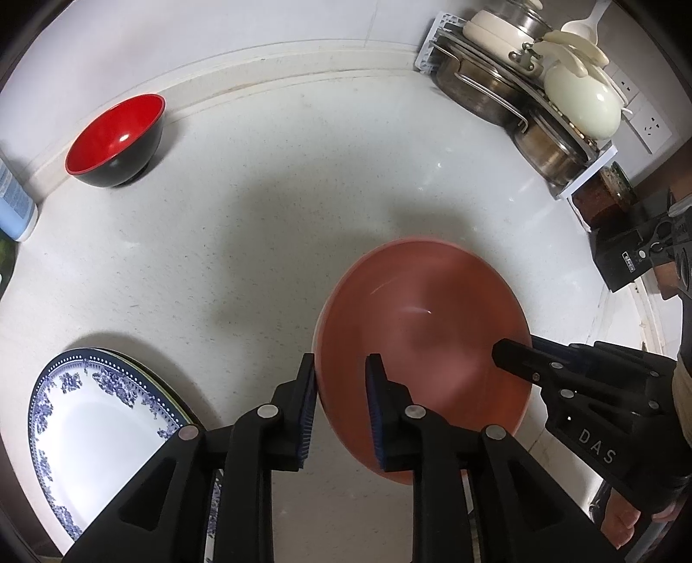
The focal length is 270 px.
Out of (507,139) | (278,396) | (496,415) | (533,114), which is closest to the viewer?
(278,396)

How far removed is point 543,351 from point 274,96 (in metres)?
0.38

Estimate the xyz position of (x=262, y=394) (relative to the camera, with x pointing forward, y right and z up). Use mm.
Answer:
(160, -53, -65)

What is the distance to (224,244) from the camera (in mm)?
189

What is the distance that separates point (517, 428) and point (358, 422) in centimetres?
8.8

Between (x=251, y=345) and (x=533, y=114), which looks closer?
(x=251, y=345)

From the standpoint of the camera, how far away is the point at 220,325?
16.9 centimetres

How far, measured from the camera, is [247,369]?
16.4 cm

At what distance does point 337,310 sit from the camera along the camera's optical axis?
0.431ft

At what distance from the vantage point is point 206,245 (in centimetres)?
18.6

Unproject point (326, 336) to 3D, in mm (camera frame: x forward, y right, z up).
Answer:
(125, -8, -20)

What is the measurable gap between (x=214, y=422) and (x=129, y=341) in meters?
0.09

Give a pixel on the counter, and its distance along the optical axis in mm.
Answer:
(242, 243), 193 mm

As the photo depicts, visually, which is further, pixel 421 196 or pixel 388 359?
pixel 421 196

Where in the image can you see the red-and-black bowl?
(117, 143)

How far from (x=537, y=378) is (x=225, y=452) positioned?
0.454 feet

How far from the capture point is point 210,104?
0.805 ft

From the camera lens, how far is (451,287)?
0.514 ft

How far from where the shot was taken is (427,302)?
0.16m
